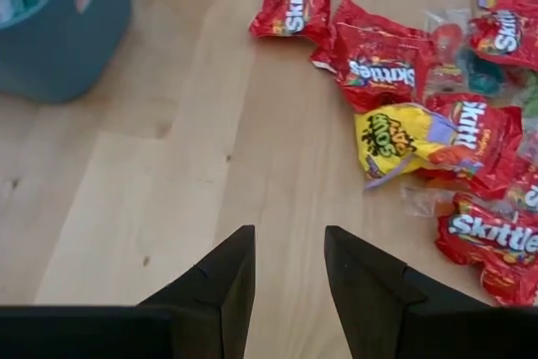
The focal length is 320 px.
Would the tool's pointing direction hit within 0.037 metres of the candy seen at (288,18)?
no
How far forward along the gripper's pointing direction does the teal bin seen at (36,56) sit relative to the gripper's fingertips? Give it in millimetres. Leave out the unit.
94
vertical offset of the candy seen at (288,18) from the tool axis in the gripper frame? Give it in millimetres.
up by 91
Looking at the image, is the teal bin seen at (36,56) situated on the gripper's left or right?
left
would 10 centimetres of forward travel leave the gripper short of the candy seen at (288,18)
yes
